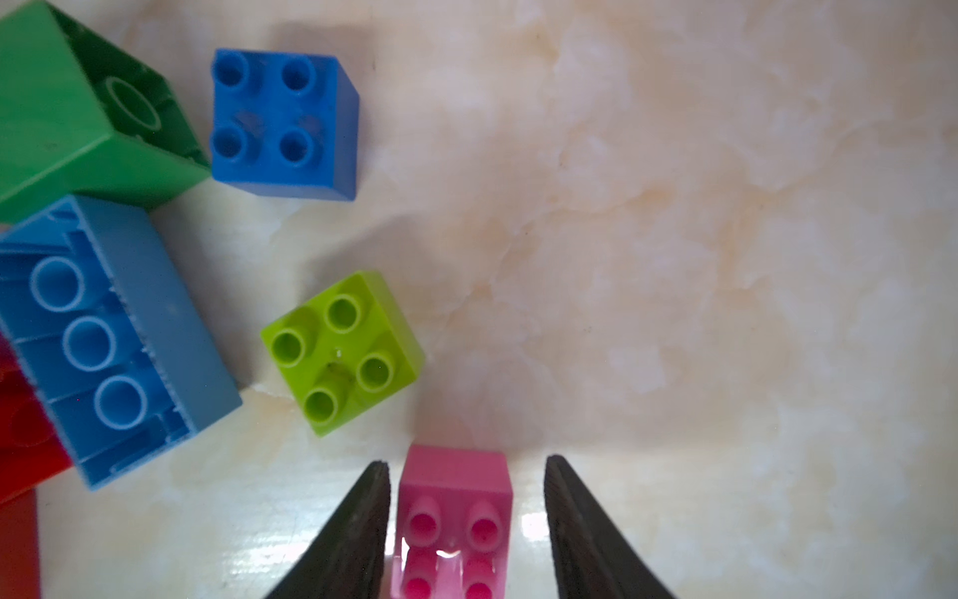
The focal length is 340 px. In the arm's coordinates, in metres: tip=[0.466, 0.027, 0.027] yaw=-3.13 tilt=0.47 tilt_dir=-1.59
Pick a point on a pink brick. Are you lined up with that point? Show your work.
Pink brick: pixel (455, 492)
Spot straight below the gripper: (468, 479)
Gap right in the picture: about -0.004 m
Gap up in the picture: about -0.003 m
Picture right, in the arm's axes = (cos(yaw), sin(yaw)) = (cos(-3.13), sin(-3.13)) = (-1.000, -0.012)
Picture up, in the arm's axes = (-sin(yaw), cos(yaw)) = (0.012, -1.000)
Move = gap right * picture right + gap up * picture up = -0.004 * (-1.000, -0.012) + (-0.003) * (0.012, -1.000) = (0.004, 0.003) m
Goal = tip + move = (0.466, 0.027) + (0.004, 0.003) = (0.470, 0.030) m
Length of the move = sqrt(0.004^2 + 0.003^2) = 0.005 m
Lined up (within 0.02 m)? 0.005 < 0.02, so yes
